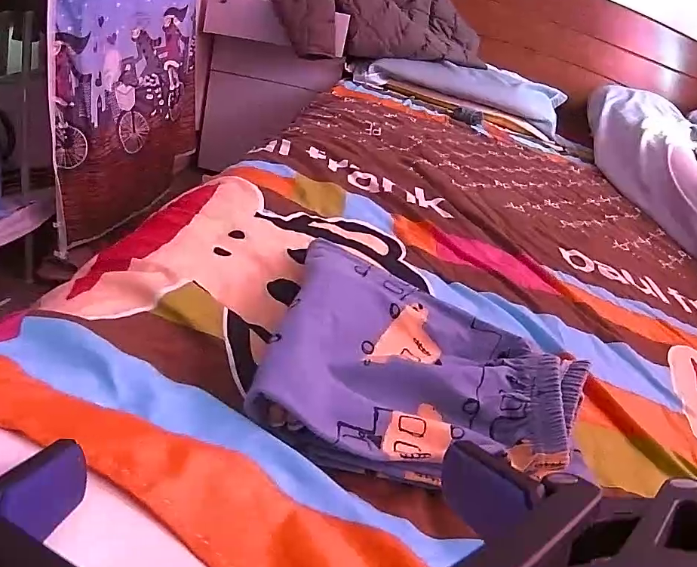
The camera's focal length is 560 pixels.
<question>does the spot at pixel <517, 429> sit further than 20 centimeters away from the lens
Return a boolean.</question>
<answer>True</answer>
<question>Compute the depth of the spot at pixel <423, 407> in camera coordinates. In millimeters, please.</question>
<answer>About 320 millimeters</answer>
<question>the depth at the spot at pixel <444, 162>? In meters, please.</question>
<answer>About 0.969 meters</answer>
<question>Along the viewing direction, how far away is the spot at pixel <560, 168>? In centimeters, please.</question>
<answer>About 128.8 centimeters</answer>
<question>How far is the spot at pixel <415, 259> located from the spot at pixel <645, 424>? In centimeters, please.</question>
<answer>About 28.1 centimeters</answer>
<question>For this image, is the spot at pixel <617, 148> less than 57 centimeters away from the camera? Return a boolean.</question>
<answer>False</answer>
